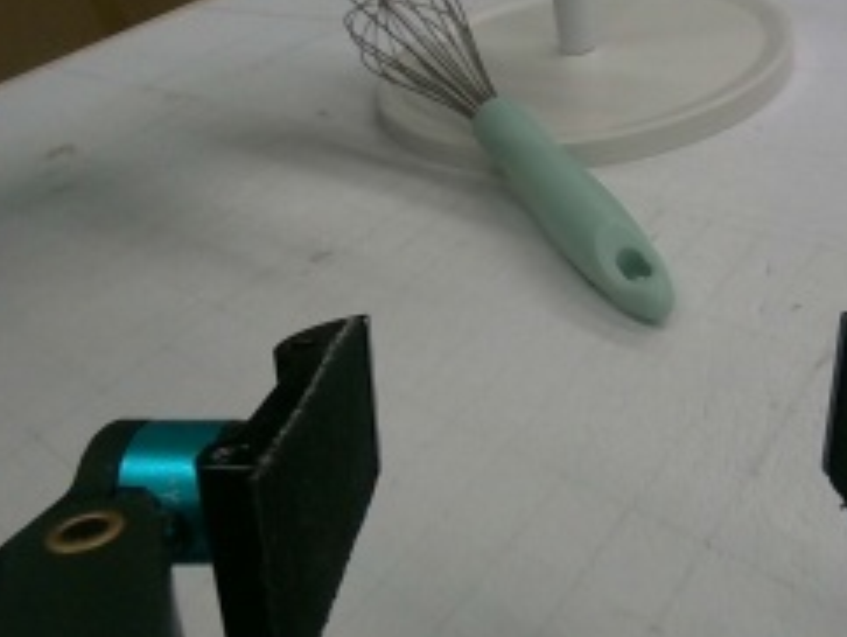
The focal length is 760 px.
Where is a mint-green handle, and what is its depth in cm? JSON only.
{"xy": [593, 232], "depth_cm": 24.4}
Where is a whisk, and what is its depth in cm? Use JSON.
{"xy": [404, 19], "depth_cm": 49.9}
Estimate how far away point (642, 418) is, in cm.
20.7
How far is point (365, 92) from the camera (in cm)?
41.9
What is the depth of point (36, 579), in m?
0.059
